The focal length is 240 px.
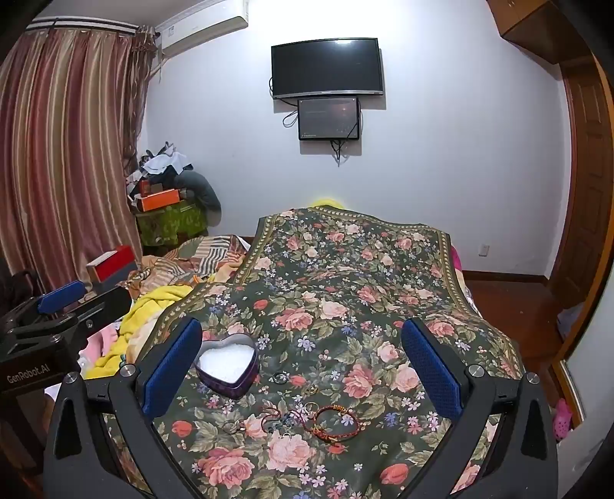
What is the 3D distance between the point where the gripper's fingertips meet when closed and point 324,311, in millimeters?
305

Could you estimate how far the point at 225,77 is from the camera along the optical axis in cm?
140.1

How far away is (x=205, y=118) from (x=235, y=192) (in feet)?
2.227

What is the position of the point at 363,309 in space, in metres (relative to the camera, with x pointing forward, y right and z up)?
(0.448, 0.128, -0.111)

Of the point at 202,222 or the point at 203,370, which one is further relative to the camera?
the point at 202,222

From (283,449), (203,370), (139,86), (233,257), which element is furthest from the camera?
(139,86)

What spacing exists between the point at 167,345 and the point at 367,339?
1.086ft

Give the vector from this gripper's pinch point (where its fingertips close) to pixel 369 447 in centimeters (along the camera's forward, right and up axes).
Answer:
(5.8, 7.6, -17.6)

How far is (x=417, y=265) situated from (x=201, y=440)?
779 millimetres

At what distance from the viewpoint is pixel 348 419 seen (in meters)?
0.244

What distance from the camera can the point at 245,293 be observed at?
48.8 cm

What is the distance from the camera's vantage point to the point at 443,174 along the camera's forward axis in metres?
1.320

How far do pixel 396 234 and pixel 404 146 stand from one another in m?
0.860

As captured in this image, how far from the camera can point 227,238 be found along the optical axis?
3.984 feet

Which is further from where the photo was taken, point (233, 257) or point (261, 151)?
point (261, 151)

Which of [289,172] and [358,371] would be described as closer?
[358,371]

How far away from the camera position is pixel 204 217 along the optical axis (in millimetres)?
1865

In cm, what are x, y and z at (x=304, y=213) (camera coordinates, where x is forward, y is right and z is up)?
(91.4, 2.1, 15.5)

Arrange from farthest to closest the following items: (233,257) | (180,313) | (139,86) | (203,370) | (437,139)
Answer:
1. (139,86)
2. (437,139)
3. (233,257)
4. (180,313)
5. (203,370)

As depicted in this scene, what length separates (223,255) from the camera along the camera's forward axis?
3.761 feet

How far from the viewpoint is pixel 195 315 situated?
42.4cm

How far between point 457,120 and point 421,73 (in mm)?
391

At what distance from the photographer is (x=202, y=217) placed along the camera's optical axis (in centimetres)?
182.3

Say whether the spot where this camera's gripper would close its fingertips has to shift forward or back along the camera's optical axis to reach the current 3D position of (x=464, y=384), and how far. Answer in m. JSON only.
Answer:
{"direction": "back", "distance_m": 0.074}

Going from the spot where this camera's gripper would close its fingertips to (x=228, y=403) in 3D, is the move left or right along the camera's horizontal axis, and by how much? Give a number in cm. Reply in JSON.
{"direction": "left", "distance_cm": 9.6}

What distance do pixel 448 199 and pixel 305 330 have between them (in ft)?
4.989

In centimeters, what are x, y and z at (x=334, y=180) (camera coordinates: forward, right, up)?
(155.3, 24.1, 50.1)
